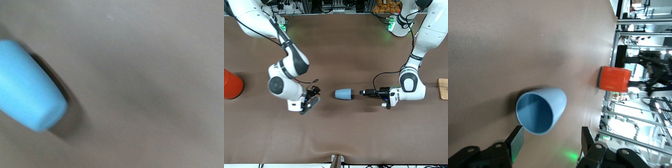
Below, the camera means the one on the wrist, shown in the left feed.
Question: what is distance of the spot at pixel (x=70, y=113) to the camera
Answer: 34.4 centimetres

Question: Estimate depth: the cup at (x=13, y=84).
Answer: 30.5 centimetres

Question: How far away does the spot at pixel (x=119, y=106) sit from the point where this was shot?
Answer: 31.8 centimetres

